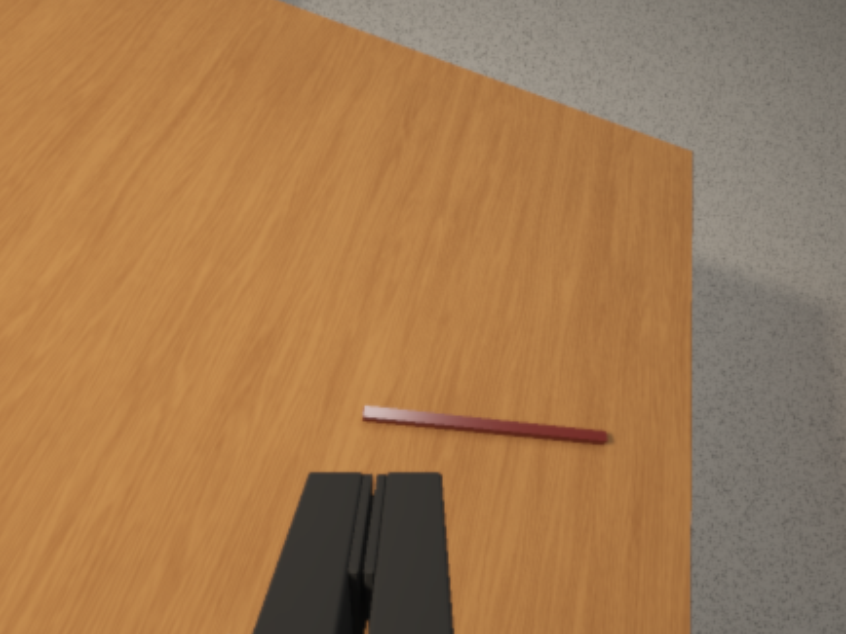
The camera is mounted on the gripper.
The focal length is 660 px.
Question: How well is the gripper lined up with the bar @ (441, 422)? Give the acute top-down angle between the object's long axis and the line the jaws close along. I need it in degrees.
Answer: about 0 degrees

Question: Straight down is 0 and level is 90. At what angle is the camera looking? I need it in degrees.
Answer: about 35 degrees

